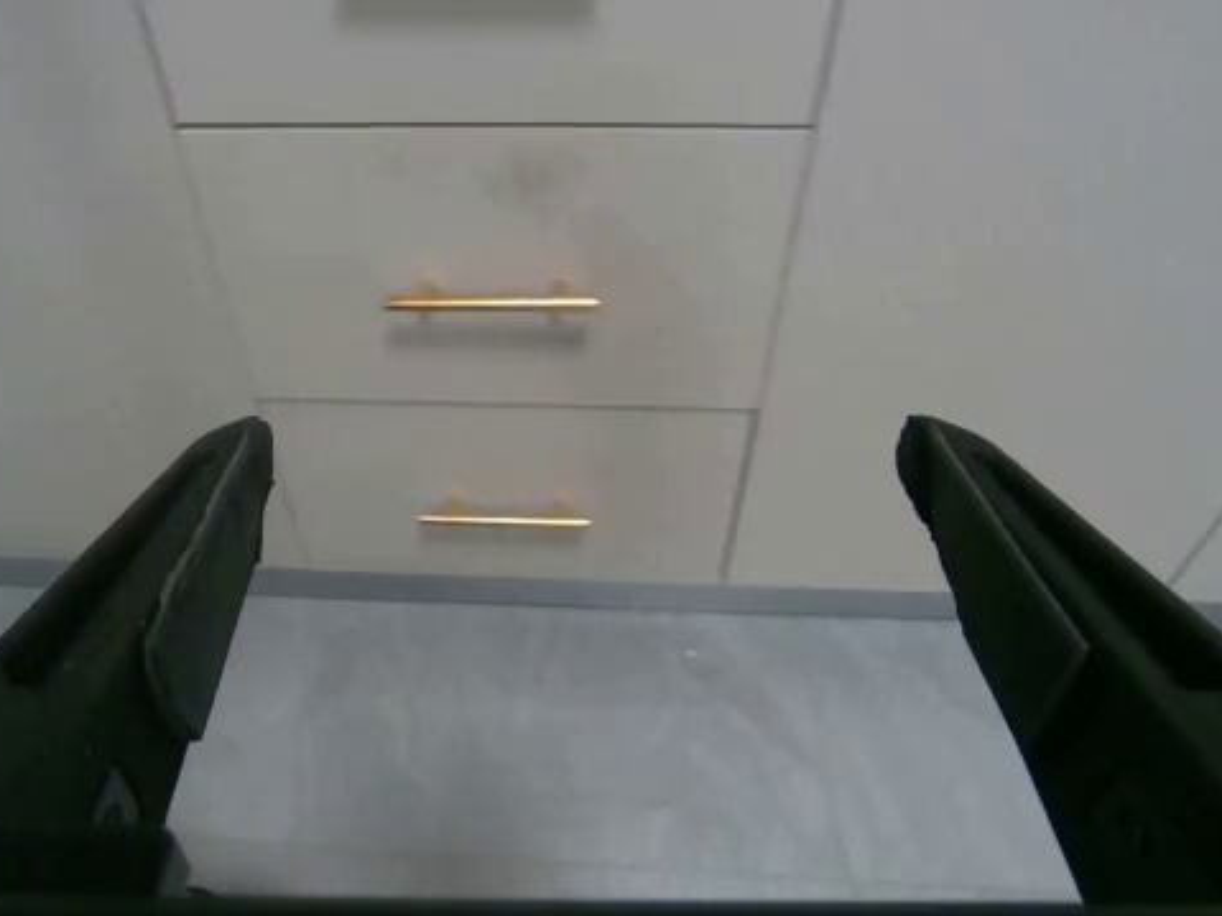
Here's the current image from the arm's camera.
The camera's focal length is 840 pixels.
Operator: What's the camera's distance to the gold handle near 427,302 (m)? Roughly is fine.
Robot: Around 0.58 meters.
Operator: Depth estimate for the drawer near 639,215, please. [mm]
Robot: Around 538 millimeters.
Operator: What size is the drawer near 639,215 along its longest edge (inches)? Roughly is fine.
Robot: Around 15 inches.
